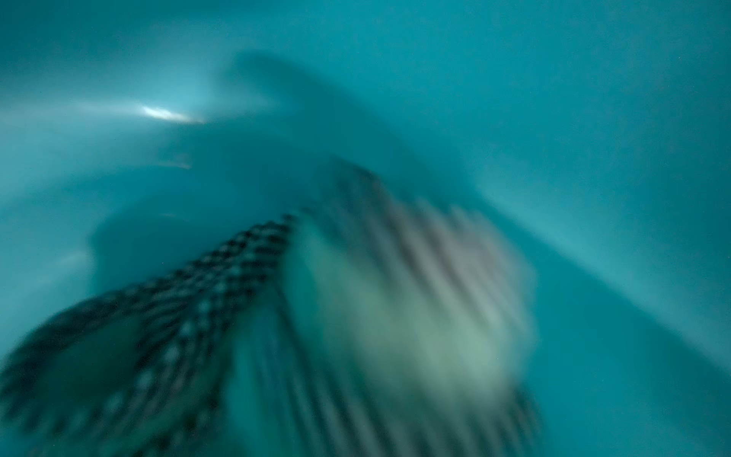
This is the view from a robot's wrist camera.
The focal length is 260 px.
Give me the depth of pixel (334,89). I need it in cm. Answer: approximately 6.0 centimeters
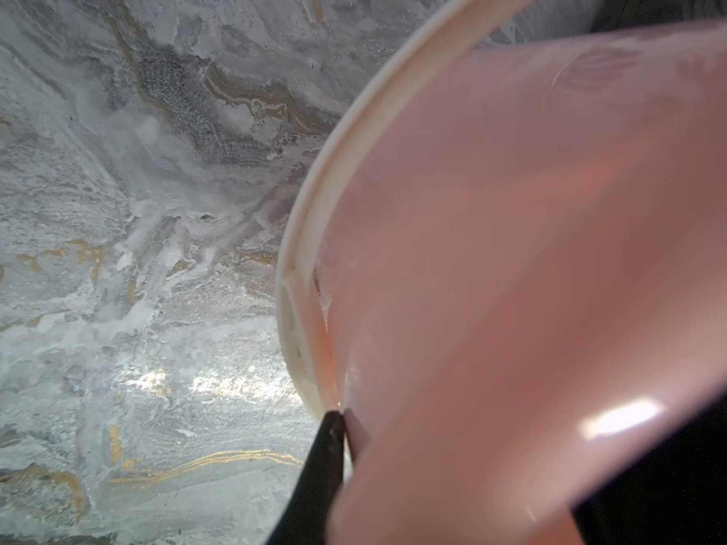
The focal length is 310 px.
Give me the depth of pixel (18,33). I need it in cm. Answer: approximately 14.6 centimeters
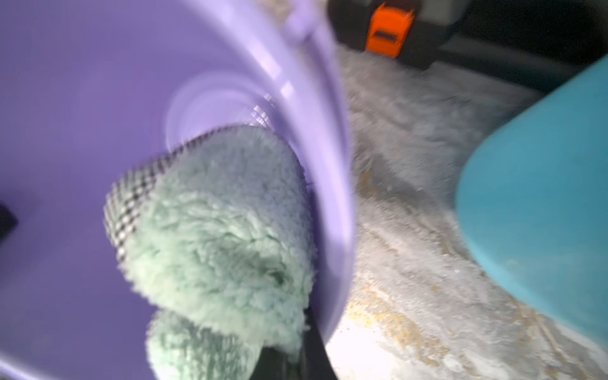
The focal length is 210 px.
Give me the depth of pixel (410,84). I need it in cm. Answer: approximately 25.8 centimeters
